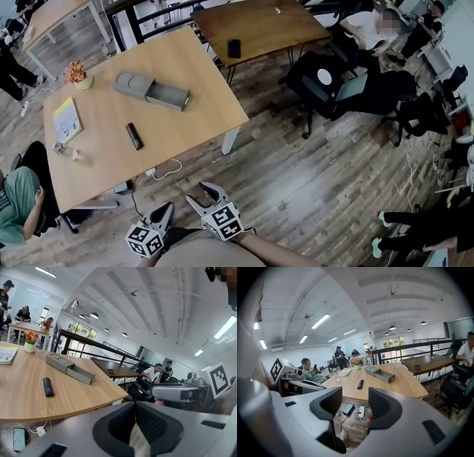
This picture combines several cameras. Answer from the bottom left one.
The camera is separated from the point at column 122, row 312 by 4.43 m.
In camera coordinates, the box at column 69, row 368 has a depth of 0.56 m.
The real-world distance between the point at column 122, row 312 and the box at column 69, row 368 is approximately 5.15 m.
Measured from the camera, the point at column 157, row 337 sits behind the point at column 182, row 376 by 1.12 m.
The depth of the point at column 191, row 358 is 3.73 m.
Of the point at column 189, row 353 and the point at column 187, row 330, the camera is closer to the point at column 187, row 330.
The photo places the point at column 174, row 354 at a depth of 4.42 m.
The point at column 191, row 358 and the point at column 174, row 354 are 1.32 m apart.
